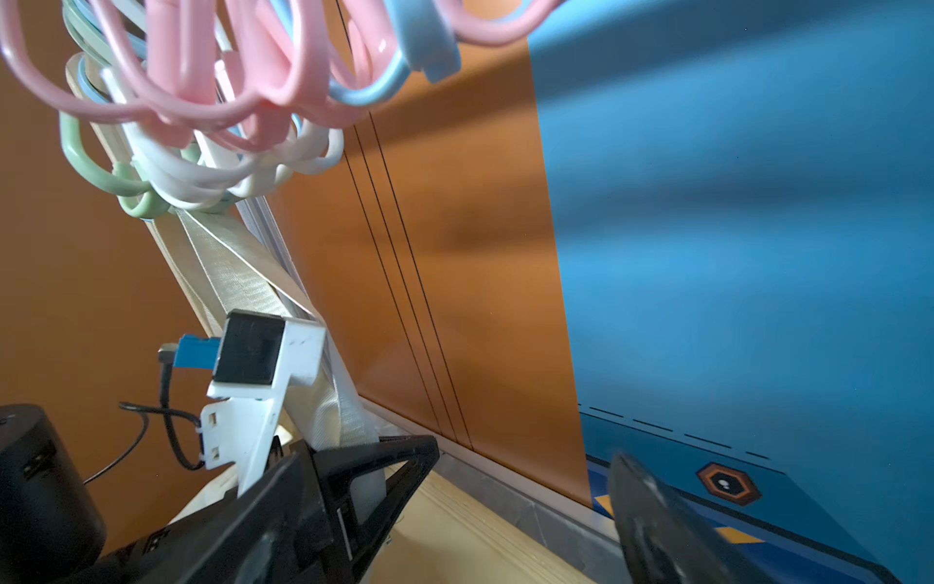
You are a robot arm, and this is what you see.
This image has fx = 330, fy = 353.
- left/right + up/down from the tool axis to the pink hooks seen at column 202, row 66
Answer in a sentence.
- Pointing the fingers straight at the pink hooks seen at column 202, row 66 calls for a shift of 2.9 inches left and 3.9 inches up.
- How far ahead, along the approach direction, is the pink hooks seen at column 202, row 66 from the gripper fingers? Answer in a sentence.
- Along the gripper's pointing direction, the pink hooks seen at column 202, row 66 lie ahead of the fingertips by 1.9 inches.
